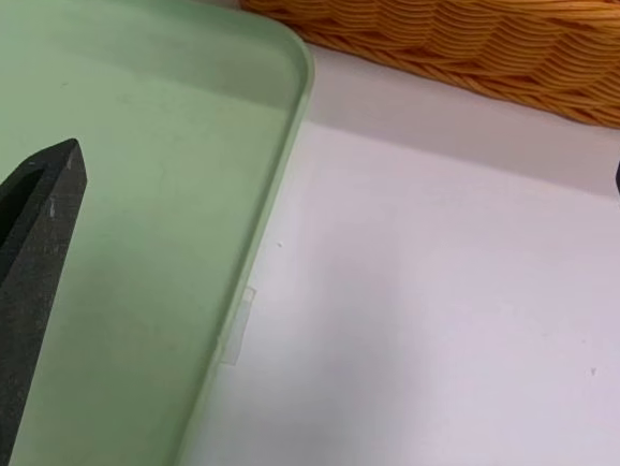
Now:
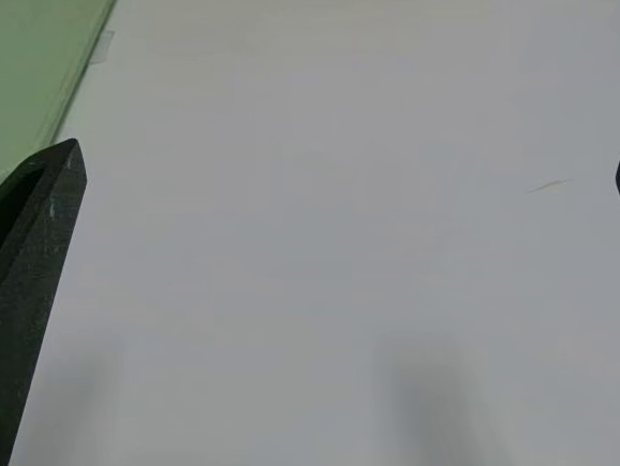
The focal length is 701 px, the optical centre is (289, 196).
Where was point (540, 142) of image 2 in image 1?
out of view
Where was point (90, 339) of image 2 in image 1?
out of view
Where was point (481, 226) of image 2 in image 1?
out of view
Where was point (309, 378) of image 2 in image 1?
out of view
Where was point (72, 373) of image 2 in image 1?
out of view
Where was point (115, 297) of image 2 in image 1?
out of view
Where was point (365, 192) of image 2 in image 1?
out of view
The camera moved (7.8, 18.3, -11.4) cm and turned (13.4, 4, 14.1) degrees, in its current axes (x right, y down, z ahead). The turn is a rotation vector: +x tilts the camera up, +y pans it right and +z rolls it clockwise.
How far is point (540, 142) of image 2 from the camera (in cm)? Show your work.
Match in image 1: out of view, so can't triangulate
Depth ≈ 28.1 cm
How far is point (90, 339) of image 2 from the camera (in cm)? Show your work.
Match in image 1: out of view, so can't triangulate
Depth ≈ 21.0 cm
